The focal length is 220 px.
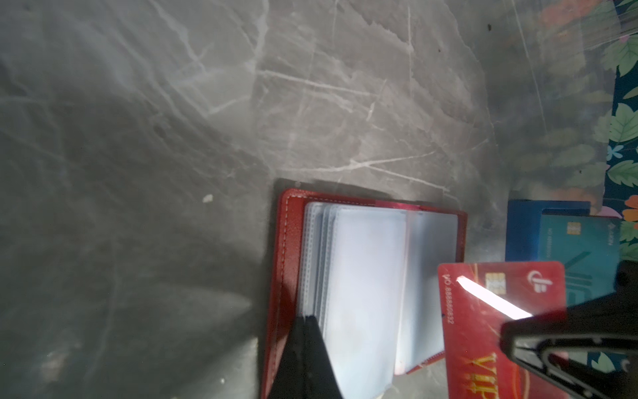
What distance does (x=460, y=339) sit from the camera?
4.87 inches

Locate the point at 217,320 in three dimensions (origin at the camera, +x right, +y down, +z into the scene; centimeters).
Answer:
(-3.6, 4.5, 8.9)

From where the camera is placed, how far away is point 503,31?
0.20m

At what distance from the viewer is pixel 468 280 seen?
122 millimetres

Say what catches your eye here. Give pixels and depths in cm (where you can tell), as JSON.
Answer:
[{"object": "small blue tray", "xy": [524, 231], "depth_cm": 21.4}, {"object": "blue card", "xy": [586, 252]}, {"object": "red card", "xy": [483, 311], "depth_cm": 12.0}]

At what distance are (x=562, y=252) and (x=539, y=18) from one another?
9.36 inches

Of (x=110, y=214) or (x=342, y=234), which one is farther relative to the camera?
(x=342, y=234)

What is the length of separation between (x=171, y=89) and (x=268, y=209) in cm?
5.4

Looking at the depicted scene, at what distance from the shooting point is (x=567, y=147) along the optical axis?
0.32 m

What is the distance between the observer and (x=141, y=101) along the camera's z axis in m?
0.07

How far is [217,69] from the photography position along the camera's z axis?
0.280 ft

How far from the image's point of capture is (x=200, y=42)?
0.270 feet

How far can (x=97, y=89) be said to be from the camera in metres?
0.07

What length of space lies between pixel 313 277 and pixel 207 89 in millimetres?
82

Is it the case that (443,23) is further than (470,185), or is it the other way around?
(470,185)

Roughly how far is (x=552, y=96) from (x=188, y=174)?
419 millimetres

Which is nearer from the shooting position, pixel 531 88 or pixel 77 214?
pixel 77 214

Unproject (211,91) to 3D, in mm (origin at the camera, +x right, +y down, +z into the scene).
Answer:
(-36, -39, 84)
